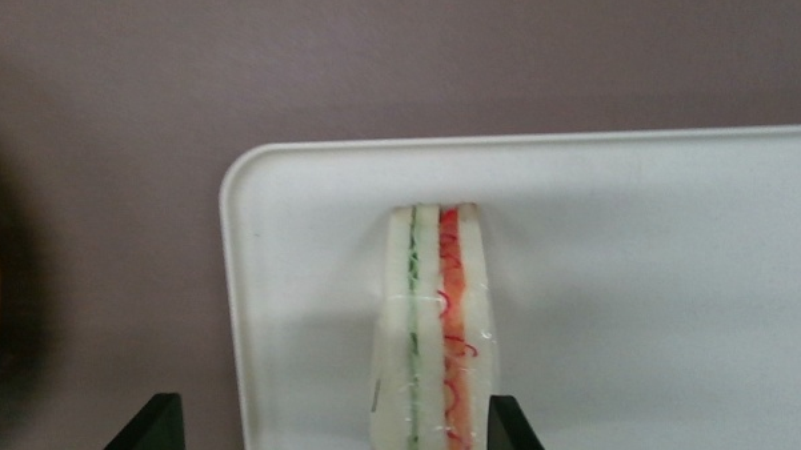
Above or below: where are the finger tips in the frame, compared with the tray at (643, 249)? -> below
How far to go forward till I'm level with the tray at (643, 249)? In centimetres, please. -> 13.5 centimetres
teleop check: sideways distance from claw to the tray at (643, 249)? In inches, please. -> right by 6.5 inches
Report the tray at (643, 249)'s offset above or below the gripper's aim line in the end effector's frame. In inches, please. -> up by 0.9 inches
